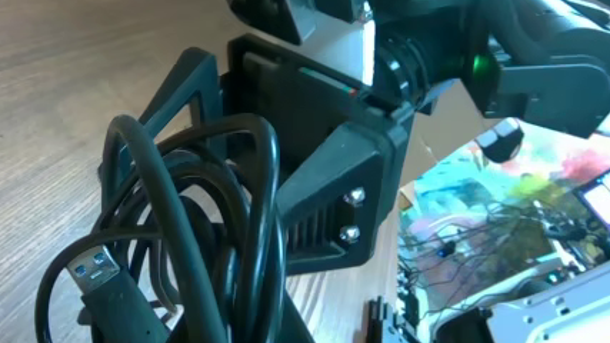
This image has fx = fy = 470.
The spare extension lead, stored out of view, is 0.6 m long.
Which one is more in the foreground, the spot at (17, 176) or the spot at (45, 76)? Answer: The spot at (17, 176).
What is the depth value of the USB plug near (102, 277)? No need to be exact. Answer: 0.13 metres.
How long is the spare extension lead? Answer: 0.6 m
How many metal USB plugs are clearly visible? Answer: One
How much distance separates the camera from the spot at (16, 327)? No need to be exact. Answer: 0.29 metres.
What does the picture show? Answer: A bundle of black cables with a USB plug is in front of black robotic equipment, with a wooden surface and a colourful, cluttered area behind.
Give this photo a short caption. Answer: Coiled black cables beside robotic hardware
